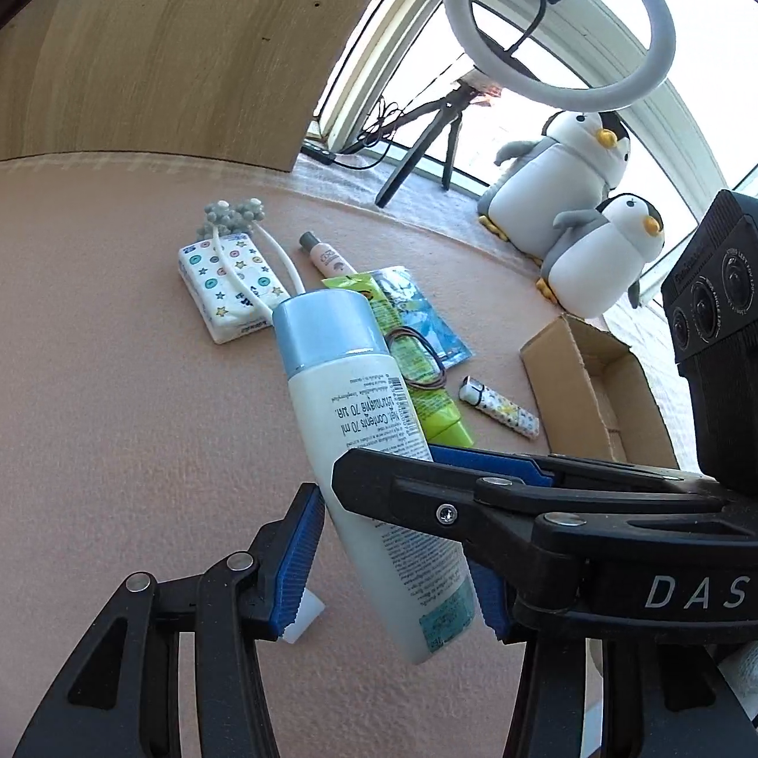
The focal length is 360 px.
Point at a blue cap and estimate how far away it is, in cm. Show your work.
Location: (319, 327)
Edges: (276, 341), (373, 317)
Apparent size = √((373 - 276)² + (341 - 317)²) = 100 px
Real size ≈ 3.6 cm
Distance = focal length · real size / apparent size = 360 · 3.6 / 100 = 13.0 cm
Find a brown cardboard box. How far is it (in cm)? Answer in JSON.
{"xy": [582, 390], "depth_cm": 27.3}
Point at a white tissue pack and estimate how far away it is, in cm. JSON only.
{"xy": [229, 314], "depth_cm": 19.3}
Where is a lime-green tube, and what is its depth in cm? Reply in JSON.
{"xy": [439, 417], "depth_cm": 23.1}
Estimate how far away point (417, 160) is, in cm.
36.2
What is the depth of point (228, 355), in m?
0.207
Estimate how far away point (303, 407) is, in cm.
11.5
